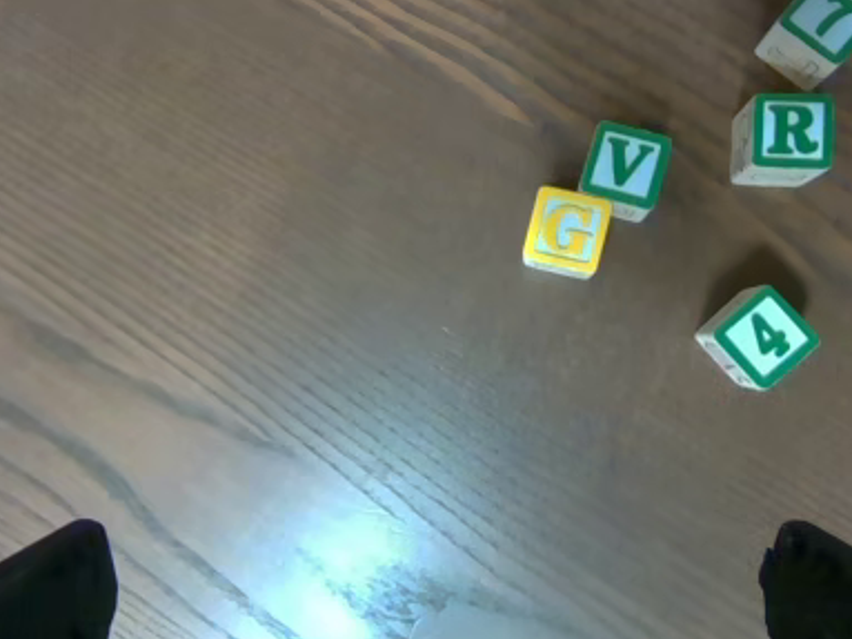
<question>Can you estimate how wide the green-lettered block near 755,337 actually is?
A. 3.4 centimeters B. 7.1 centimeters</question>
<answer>A</answer>
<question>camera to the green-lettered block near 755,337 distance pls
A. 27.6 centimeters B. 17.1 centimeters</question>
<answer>A</answer>
